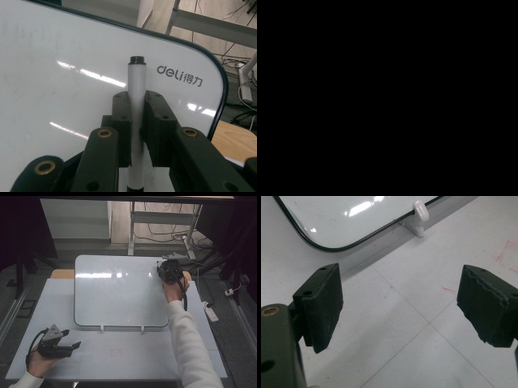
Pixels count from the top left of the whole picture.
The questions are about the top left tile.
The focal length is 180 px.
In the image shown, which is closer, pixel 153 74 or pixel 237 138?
pixel 153 74

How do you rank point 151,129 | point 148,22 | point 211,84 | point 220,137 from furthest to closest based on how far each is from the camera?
point 148,22 → point 220,137 → point 211,84 → point 151,129

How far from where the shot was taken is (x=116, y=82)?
12.1cm

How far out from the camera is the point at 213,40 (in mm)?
1970

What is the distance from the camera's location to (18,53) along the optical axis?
0.132m

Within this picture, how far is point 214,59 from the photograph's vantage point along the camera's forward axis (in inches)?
4.48

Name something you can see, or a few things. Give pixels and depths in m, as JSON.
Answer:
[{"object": "white marker", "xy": [136, 99], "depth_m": 0.093}]

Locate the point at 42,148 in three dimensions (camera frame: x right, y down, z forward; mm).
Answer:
(-63, 38, 124)

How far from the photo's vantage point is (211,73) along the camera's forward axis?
0.372 feet

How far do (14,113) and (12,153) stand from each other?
0.029m

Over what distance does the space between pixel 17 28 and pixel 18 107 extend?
0.207 feet

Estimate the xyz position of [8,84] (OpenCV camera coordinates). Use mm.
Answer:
(-93, -9, 131)

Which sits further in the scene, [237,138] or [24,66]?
[237,138]

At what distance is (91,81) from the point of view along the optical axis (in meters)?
0.123

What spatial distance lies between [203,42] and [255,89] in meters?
0.692

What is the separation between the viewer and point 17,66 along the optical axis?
0.131m

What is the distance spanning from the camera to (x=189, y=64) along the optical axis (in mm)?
116

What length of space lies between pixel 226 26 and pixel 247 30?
16.9 cm
